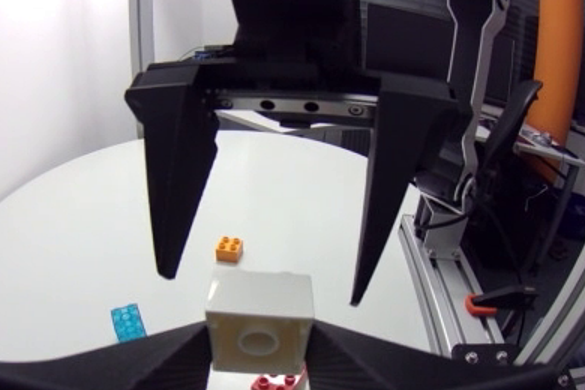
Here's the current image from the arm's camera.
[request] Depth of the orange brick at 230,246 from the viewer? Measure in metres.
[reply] Its depth is about 0.473 metres.
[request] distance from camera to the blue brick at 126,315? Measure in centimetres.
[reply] 33.5 centimetres or so.
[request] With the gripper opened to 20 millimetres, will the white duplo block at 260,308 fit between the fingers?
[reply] No.
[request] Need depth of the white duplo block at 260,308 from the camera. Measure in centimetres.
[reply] Somewhere near 9.6 centimetres.
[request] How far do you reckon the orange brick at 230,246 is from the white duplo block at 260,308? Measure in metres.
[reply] I'd say 0.380 metres.
